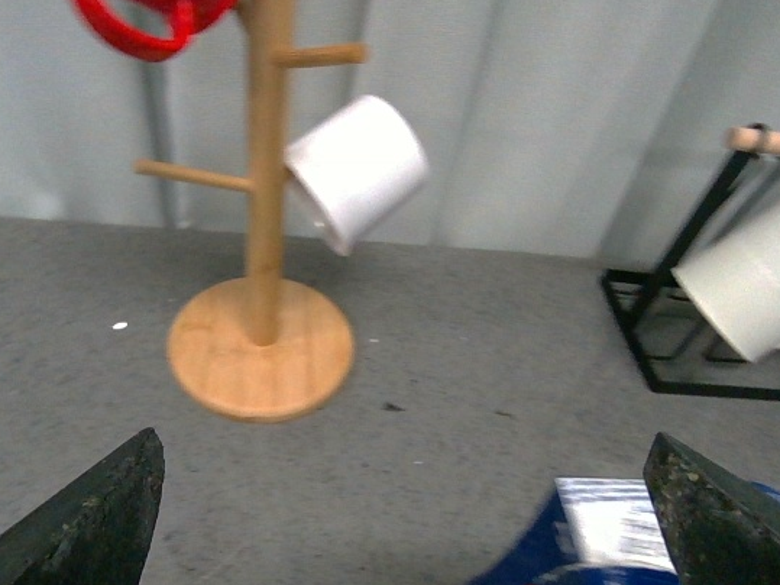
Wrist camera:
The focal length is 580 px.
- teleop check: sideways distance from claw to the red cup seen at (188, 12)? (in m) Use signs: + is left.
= +0.067
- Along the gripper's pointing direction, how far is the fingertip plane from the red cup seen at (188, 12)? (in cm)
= 16.2
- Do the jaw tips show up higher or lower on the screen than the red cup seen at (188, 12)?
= lower
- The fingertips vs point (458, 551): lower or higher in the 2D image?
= higher
